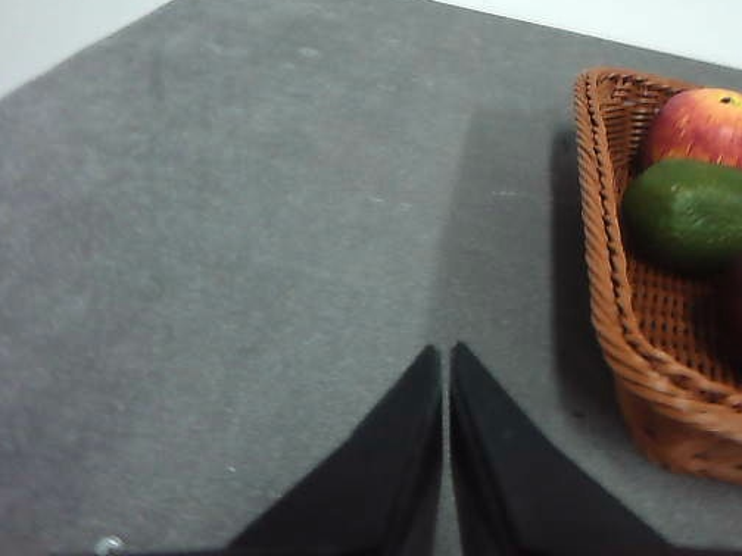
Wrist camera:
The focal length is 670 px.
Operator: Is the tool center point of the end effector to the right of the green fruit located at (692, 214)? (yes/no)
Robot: no
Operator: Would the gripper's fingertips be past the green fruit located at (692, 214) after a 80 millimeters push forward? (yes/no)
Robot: no
